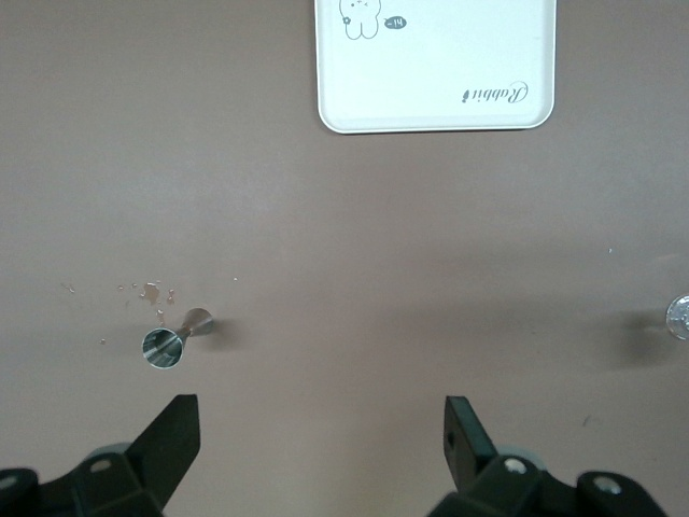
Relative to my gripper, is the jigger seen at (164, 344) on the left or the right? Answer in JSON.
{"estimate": "left"}

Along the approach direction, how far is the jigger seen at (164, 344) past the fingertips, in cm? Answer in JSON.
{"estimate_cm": 31.6}

